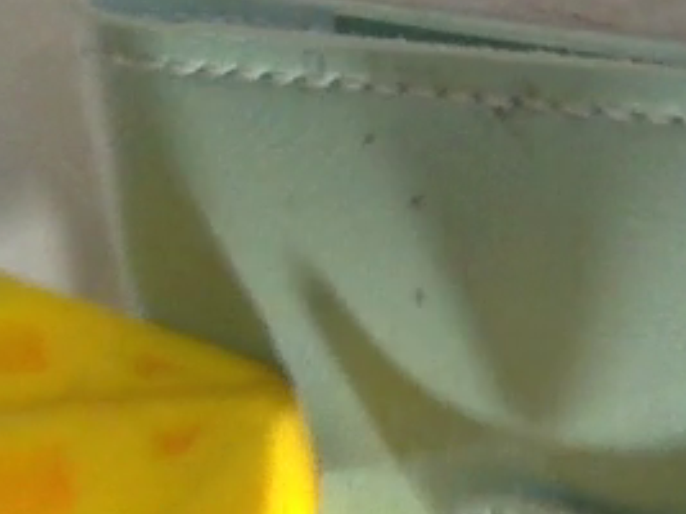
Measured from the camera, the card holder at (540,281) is 8 cm away.
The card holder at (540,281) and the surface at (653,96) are 2 cm apart.
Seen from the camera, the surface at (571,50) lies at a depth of 9 cm.
